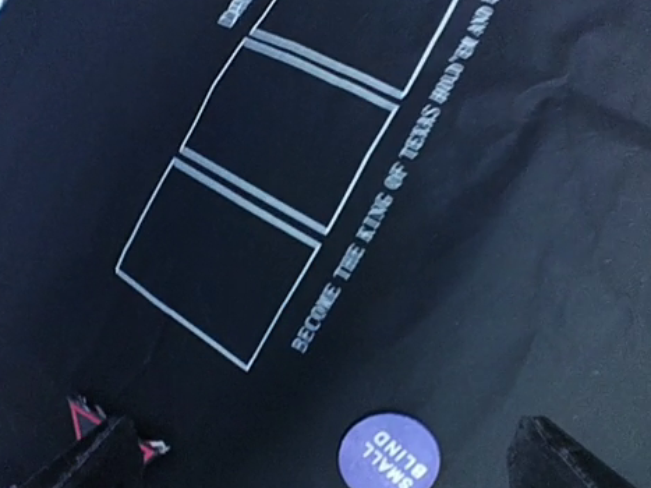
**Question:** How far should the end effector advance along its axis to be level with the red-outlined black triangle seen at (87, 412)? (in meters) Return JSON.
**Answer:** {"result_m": 0.094}

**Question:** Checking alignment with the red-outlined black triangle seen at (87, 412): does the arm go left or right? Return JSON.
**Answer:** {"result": "left"}

